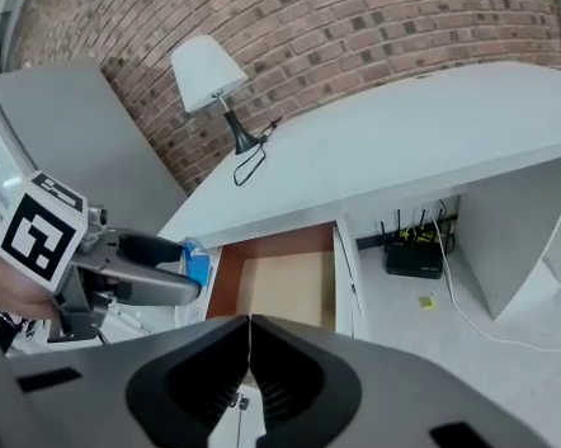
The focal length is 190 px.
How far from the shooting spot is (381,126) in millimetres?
292

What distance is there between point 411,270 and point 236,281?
748 mm

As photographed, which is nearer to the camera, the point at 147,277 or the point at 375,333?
the point at 147,277

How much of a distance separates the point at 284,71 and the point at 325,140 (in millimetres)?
467

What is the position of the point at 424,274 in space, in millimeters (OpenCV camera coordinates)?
(632, 217, 739)

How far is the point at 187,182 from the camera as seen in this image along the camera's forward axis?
0.95 metres

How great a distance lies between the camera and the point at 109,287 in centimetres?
12.0

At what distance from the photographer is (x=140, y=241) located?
0.677ft

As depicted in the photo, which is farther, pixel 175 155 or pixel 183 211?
pixel 175 155

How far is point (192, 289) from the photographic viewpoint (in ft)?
0.54

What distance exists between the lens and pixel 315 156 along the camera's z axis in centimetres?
30.6

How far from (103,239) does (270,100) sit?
725 millimetres

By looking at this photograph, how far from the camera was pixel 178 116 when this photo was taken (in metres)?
0.72

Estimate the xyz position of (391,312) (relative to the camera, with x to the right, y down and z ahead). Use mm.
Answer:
(462, 359, 707)

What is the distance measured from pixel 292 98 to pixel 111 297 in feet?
2.56

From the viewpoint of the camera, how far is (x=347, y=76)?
580 mm

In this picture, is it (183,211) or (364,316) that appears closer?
(183,211)

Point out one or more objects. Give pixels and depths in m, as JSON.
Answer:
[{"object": "open desk drawer", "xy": [288, 279], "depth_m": 0.454}]
